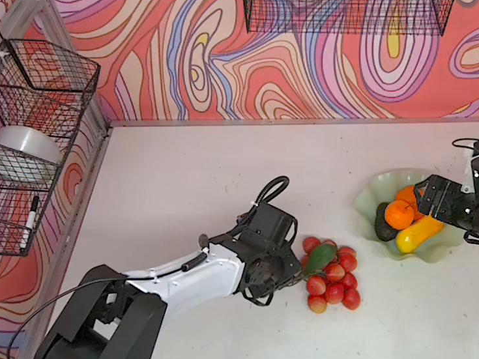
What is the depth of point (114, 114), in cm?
125.1
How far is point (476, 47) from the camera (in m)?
1.12
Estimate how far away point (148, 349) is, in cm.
48.3
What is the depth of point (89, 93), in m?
0.92
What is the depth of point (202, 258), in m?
0.60
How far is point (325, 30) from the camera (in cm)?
110.6
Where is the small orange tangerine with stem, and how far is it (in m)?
(399, 215), 0.962 m
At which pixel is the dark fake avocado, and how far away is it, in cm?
(384, 232), 97.7 cm
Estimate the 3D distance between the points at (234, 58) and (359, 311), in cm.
64.2
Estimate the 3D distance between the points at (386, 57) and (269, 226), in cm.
59.5
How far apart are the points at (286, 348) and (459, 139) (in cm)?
48.9
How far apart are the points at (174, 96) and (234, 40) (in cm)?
23.4
